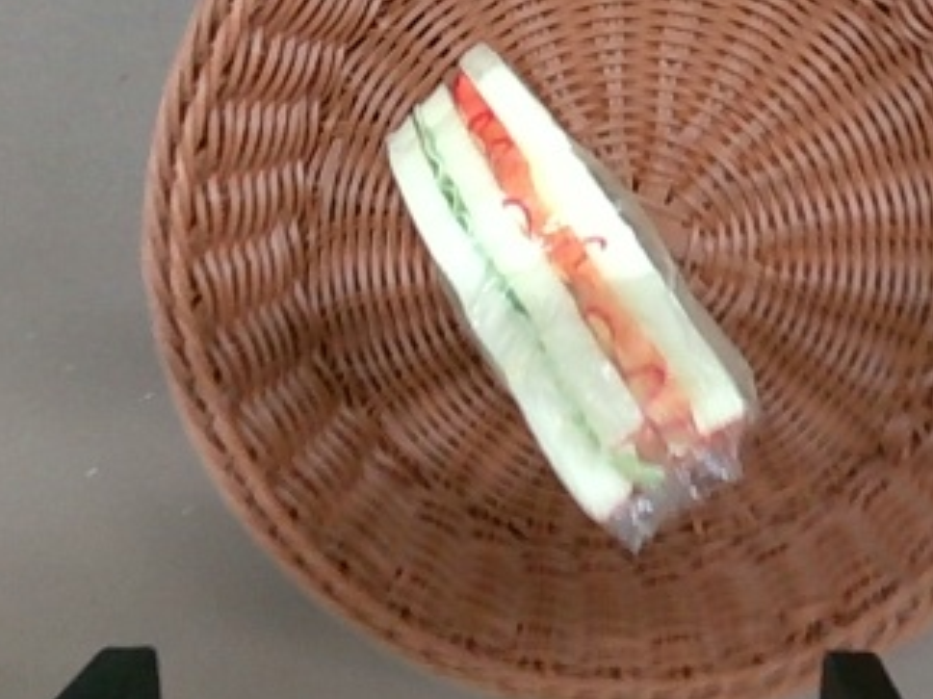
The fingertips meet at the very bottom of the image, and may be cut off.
Prompt: Report the distance the basket at <922, 38> lies ahead of the fingertips along the gripper's heading. Answer in meters. Use a full sentence.
Response: The axial distance from the jaws to the basket at <922, 38> is 0.21 metres.

Prompt: Report the distance the sandwich at <573, 290> lies ahead of the fingertips along the gripper's heading. Answer in meters. Use a full sentence.
Response: The axial distance from the jaws to the sandwich at <573, 290> is 0.13 metres.

Prompt: Is the sandwich at <573, 290> sitting left or right of the fingertips? Use a full sentence.
Response: To reach the sandwich at <573, 290>, the hand has to go right.

Prompt: Is the basket at <922, 38> left or right of the gripper, and by how much in meters? Use a full sentence.
Response: The lateral offset of the basket at <922, 38> from the gripper fingertips is 0.12 metres right.

Prompt: In the camera on the hand, the basket at <922, 38> is how much up or down from the gripper center line in meters? Use a full sentence.
Response: In the gripper frame, the basket at <922, 38>'s up/down displacement from the approach line is 0.10 metres up.

